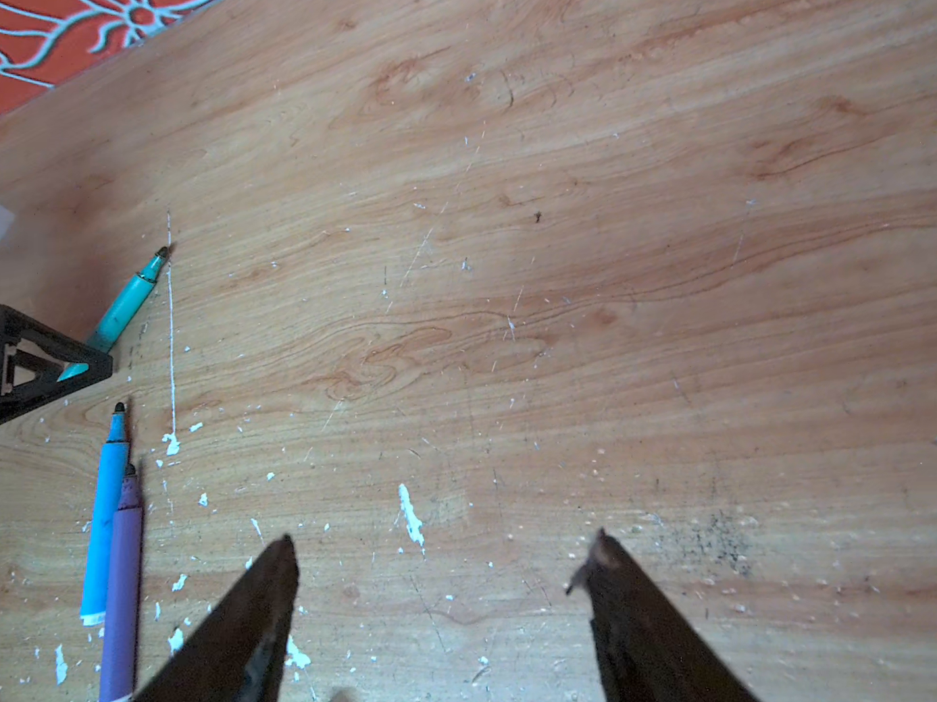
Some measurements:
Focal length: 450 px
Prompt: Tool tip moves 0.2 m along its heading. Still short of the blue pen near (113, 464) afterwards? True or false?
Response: false

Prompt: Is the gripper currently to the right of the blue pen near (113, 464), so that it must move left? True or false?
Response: true

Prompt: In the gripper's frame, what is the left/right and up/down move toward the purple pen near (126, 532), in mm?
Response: Go 192 mm to the left and 157 mm down.

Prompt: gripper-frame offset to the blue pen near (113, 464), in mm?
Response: Measured from the fingertips in the gripper frame, the blue pen near (113, 464) lies 210 mm to the left, 133 mm down and 158 mm forward.

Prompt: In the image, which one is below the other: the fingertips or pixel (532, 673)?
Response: Pixel (532, 673) appears below the fingertips in the image.

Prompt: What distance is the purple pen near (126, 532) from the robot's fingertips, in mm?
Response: I'd put it at 280 mm.

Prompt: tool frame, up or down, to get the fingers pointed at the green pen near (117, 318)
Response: In the gripper's frame, the vertical direction toward the green pen near (117, 318) is down.

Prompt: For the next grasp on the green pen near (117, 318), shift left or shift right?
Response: I'm going with left.

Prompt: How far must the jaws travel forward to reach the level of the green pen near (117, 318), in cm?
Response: About 23.5 cm, forward only.

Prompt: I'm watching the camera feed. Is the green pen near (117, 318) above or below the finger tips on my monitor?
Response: In the image, the green pen near (117, 318) is above the finger tips.

